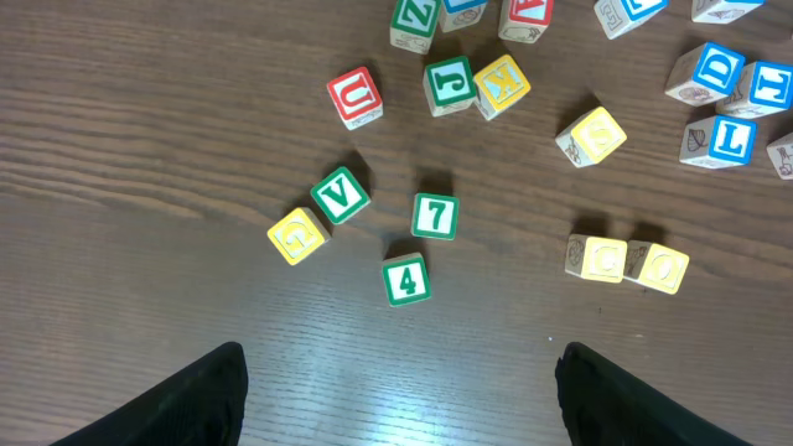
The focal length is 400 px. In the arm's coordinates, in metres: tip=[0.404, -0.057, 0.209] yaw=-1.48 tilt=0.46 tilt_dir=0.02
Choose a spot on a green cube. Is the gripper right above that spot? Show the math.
Green cube: at (340, 196)
Spot straight below the gripper: (388, 271)
Gap right in the image ≈ -0.033 m
Gap up in the image ≈ 0.052 m
Image right, in the arm's axes = (cos(yaw), sin(yaw)) = (cos(-1.48), sin(-1.48)) = (0.091, -0.996)
Image up, in the arm's axes = (-sin(yaw), cos(yaw)) = (0.996, 0.091)
Move = gap right × image right + gap up × image up = -0.033 × (0.091, -0.996) + 0.052 × (0.996, 0.091) = (0.049, 0.038) m
Goal = tip + move = (0.404, -0.057) + (0.049, 0.038) = (0.453, -0.019) m
Length of the move = √(0.049² + 0.038²) = 0.062 m
Lined up (within 0.02 m)? 0.062 ≥ 0.02, so no
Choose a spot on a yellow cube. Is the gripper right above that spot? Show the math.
Yellow cube: at (299, 234)
Spot straight below the gripper: (388, 271)
Gap right in the image ≈ -0.062 m
Gap up in the image ≈ 0.026 m
Image right, in the arm's axes = (cos(yaw), sin(yaw)) = (cos(-1.48), sin(-1.48)) = (0.091, -0.996)
Image up, in the arm's axes = (-sin(yaw), cos(yaw)) = (0.996, 0.091)
Move = gap right × image right + gap up × image up = -0.062 × (0.091, -0.996) + 0.026 × (0.996, 0.091) = (0.020, 0.064) m
Goal = tip + move = (0.404, -0.057) + (0.020, 0.064) = (0.424, 0.007) m
Length of the move = √(0.020² + 0.064²) = 0.067 m
Lined up (within 0.02 m)? 0.067 ≥ 0.02, so no
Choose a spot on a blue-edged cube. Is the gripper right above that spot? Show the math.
Blue-edged cube: at (716, 148)
Spot straight below the gripper: (388, 271)
Gap right in the image ≈ 0.231 m
Gap up in the image ≈ 0.089 m
Image right, in the arm's axes = (cos(yaw), sin(yaw)) = (cos(-1.48), sin(-1.48)) = (0.091, -0.996)
Image up, in the arm's axes = (-sin(yaw), cos(yaw)) = (0.996, 0.091)
Move = gap right × image right + gap up × image up = 0.231 × (0.091, -0.996) + 0.089 × (0.996, 0.091) = (0.110, -0.222) m
Goal = tip + move = (0.404, -0.057) + (0.110, -0.222) = (0.514, -0.279) m
Length of the move = √(0.110² + (-0.222)²) = 0.248 m
Lined up (within 0.02 m)? 0.248 ≥ 0.02, so no
